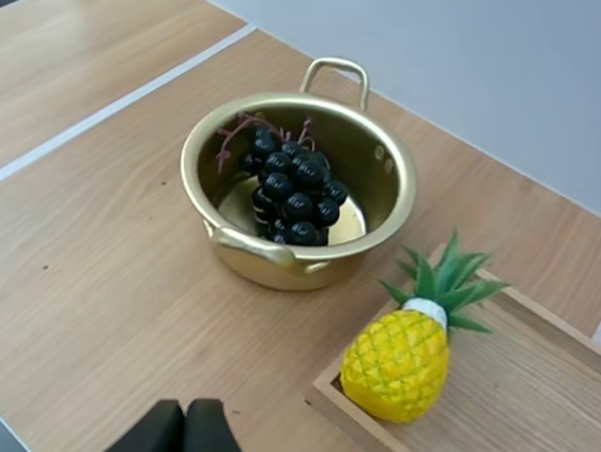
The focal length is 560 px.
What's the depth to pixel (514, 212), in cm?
Approximately 49.9 cm
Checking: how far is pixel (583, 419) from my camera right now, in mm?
Approximately 367 mm
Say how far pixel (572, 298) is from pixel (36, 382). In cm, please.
Approximately 39.6 cm
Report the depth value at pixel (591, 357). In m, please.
Approximately 0.390 m
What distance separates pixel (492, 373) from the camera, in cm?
Approximately 38.1 cm
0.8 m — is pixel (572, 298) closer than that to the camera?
Yes
